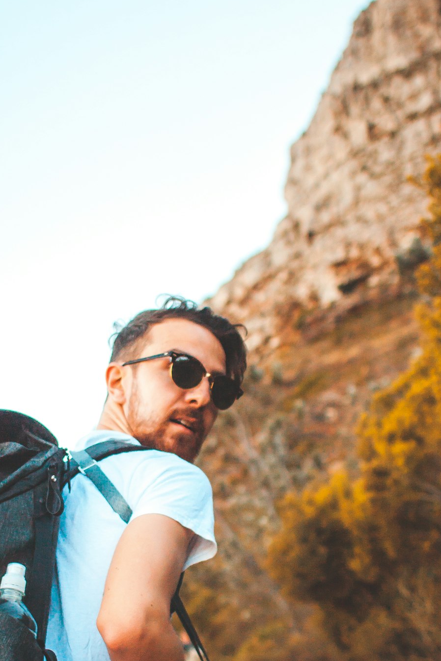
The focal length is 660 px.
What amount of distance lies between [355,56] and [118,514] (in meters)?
60.1

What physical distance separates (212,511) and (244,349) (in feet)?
3.13

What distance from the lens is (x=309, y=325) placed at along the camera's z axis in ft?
141

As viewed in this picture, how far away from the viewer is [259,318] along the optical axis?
4835 centimetres

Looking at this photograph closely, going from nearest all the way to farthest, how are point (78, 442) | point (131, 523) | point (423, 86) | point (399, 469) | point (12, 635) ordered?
point (12, 635) → point (131, 523) → point (78, 442) → point (399, 469) → point (423, 86)

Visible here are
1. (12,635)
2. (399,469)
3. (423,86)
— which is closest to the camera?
(12,635)

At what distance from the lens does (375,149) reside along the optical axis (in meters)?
52.1

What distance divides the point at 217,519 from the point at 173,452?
21.1 m

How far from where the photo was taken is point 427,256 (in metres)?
38.2

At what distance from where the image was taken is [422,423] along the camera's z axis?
10669mm

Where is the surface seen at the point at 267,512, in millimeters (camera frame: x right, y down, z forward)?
(1224, 4772, 17051)

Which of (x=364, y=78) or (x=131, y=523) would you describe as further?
(x=364, y=78)

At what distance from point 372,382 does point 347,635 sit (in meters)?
14.1

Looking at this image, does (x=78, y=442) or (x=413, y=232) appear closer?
(x=78, y=442)

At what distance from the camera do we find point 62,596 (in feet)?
3.93

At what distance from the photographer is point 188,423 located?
1.63m

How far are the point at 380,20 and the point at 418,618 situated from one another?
5326 cm

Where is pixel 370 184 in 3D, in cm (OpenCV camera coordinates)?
(1046, -1018, 4974)

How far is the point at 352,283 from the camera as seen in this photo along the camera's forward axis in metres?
43.6

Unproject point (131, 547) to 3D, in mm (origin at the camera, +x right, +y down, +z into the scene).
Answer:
(-149, 367, 1073)

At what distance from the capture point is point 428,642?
7.74 meters

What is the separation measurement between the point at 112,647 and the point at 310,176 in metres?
58.5

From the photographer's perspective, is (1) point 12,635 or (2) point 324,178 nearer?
(1) point 12,635
